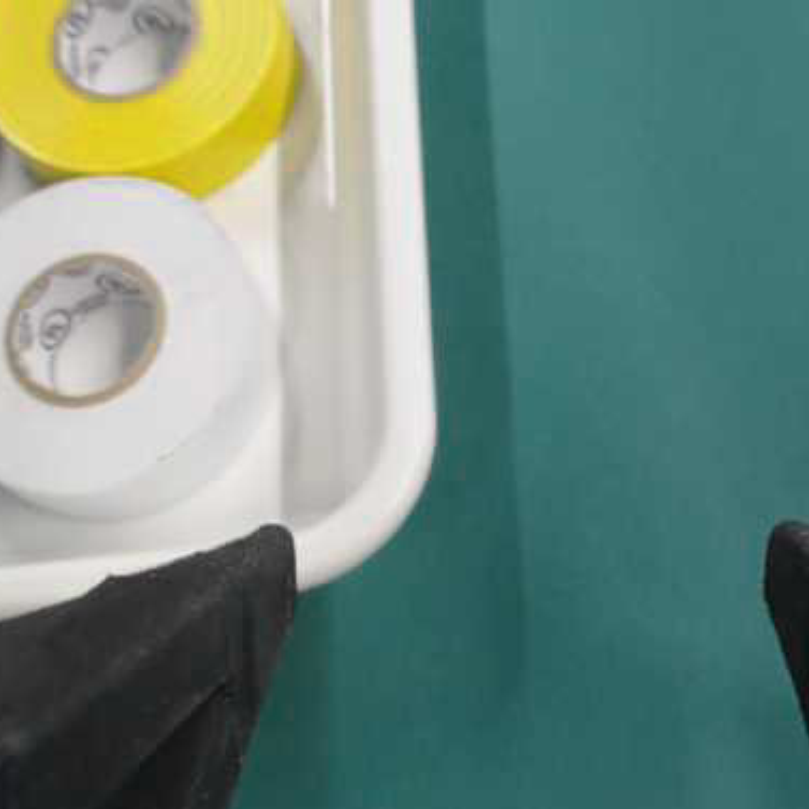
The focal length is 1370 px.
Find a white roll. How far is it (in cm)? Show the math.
Location: (101, 337)
Edge pixels: (7, 211), (184, 495)
Size in pixels = sqrt((184 - 7)^2 + (495 - 211)^2) = 335 px
True size ≈ 7.7 cm
Depth = focal length * true size / size in pixels = 1370 * 7.7 / 335 = 31.5 cm
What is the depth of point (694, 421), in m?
0.29
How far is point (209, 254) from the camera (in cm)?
29.6
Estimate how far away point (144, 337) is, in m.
0.31
